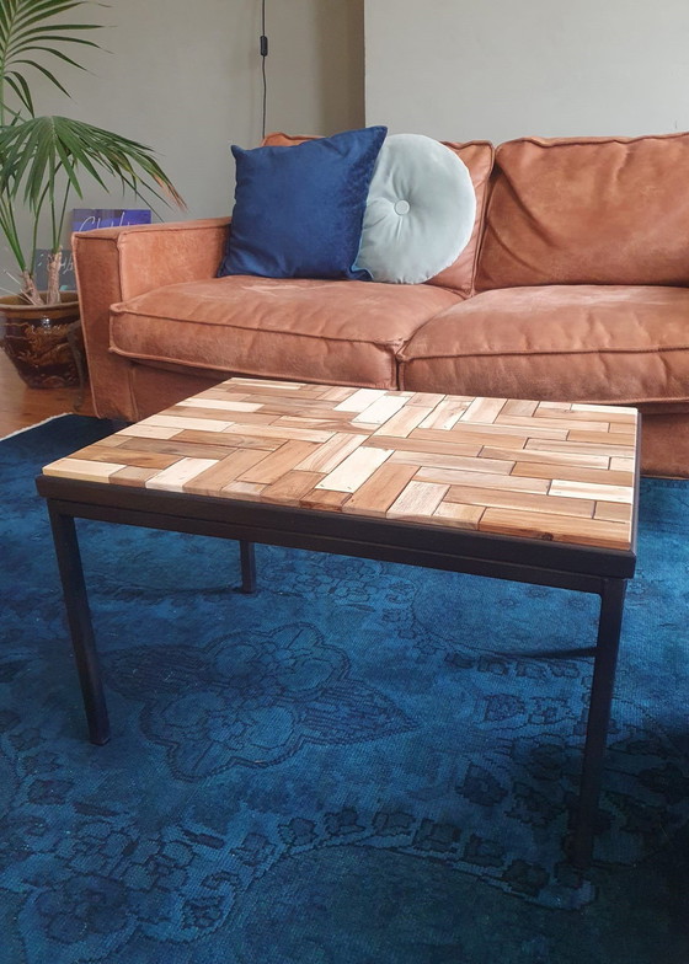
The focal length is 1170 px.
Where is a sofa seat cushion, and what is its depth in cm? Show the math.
Location: (277, 327)
Edges: (112, 327), (457, 303)
Size in the image = sqrt((457 - 112)^2 + (327 - 303)^2) = 346 px
Physical size ≈ 79.6 cm
Depth = focal length * physical size / size in the image = 1170 * 79.6 / 346 = 269.2 cm
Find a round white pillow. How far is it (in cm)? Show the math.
Location: (416, 210)
Edges: (400, 283), (431, 138)
Size in the image = sqrt((431 - 400)^2 + (283 - 138)^2) = 148 px
Physical size ≈ 38.3 cm
Depth = focal length * physical size / size in the image = 1170 * 38.3 / 148 = 302.8 cm
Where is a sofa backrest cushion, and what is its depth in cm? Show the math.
Location: (480, 182)
Edges: (276, 133), (480, 231)
Size in the image = sqrt((480 - 276)^2 + (231 - 133)^2) = 226 px
Physical size ≈ 59.5 cm
Depth = focal length * physical size / size in the image = 1170 * 59.5 / 226 = 308.0 cm
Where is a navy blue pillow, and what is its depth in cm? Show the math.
Location: (302, 207)
Edges: (223, 274), (380, 127)
Size in the image = sqrt((380 - 223)^2 + (274 - 127)^2) = 215 px
Physical size ≈ 55.9 cm
Depth = focal length * physical size / size in the image = 1170 * 55.9 / 215 = 304.2 cm
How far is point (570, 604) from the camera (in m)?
2.31
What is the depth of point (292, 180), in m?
3.02
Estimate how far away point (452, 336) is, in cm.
253.6
